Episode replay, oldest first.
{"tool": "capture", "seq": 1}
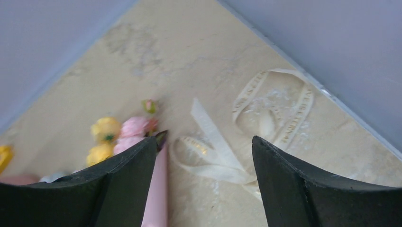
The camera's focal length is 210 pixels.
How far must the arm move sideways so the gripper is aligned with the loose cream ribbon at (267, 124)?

Right 11.3 centimeters

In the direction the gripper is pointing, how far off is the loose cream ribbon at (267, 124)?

Roughly 15.7 centimeters

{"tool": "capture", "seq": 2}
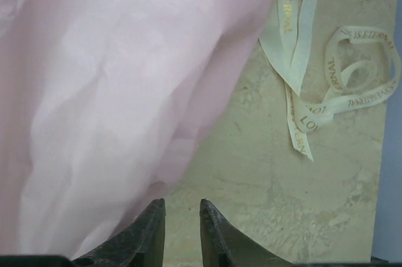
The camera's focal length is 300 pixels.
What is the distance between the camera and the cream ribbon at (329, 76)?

Roughly 41.7 centimeters

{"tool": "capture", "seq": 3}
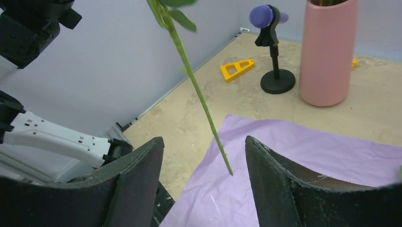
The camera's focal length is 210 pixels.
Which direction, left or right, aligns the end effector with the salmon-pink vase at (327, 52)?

Right

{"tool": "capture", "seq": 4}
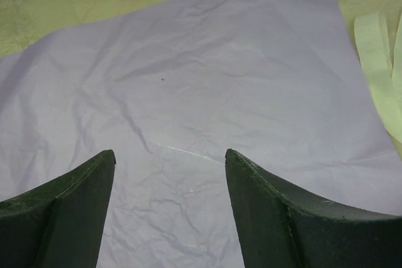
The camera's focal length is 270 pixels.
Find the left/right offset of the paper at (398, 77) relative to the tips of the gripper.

Right 26.4 centimeters

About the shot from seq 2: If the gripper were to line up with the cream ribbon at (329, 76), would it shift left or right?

Right

